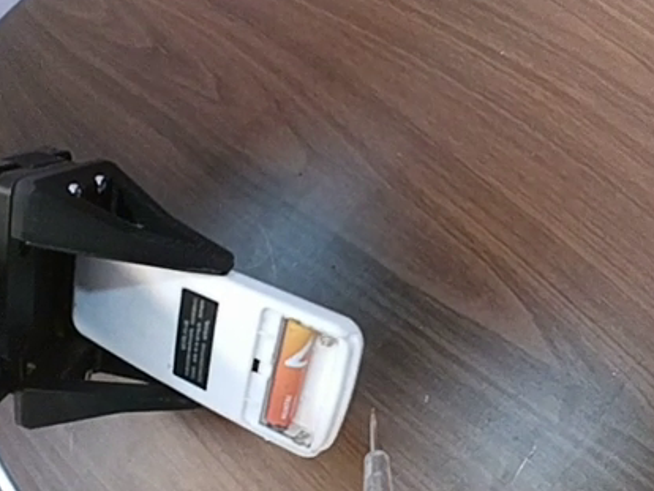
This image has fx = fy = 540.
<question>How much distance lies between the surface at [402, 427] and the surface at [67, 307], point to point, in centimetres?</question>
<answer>~16.5 cm</answer>
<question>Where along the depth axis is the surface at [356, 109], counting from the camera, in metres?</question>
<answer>~0.324 m</answer>
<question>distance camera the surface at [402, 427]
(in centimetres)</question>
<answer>~24.4 cm</answer>
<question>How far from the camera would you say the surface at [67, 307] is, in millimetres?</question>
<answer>~217 mm</answer>
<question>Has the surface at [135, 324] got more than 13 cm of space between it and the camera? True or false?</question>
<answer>true</answer>
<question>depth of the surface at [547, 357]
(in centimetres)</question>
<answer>~24.2 cm</answer>
